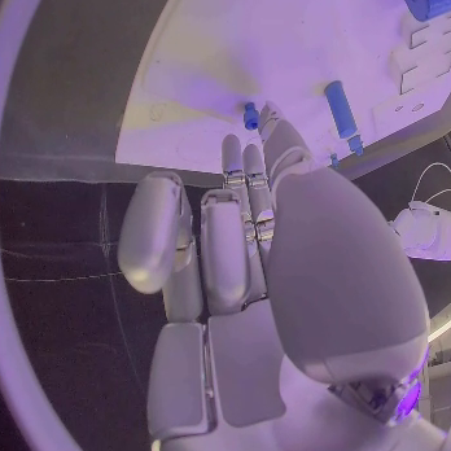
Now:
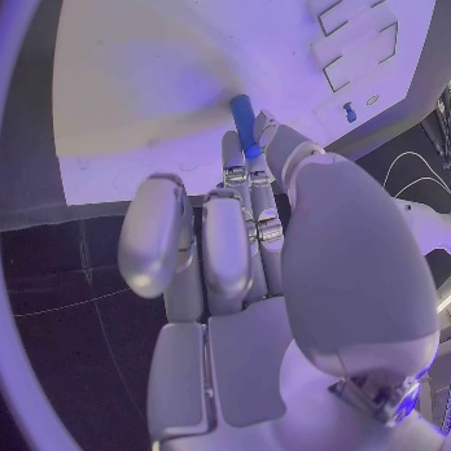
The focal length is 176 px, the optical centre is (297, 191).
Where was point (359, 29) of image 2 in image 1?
[432, 48]
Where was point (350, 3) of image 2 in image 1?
[432, 29]
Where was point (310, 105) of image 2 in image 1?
[372, 103]
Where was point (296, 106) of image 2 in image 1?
[362, 102]
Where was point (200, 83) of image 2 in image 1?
[306, 60]
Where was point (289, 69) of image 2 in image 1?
[372, 68]
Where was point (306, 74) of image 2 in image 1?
[380, 75]
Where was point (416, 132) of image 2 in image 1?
[440, 145]
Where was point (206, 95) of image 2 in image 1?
[305, 72]
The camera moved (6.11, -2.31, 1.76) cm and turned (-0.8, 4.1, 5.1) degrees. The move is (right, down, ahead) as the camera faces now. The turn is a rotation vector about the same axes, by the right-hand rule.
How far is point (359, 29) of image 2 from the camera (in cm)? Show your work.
In image 1: (432, 48)
Lens distortion: too large to triangulate
Depth by eye ≈ 10.3 cm
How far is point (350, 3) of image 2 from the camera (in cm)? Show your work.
In image 1: (432, 29)
Lens distortion: too large to triangulate
Depth by eye ≈ 8.4 cm
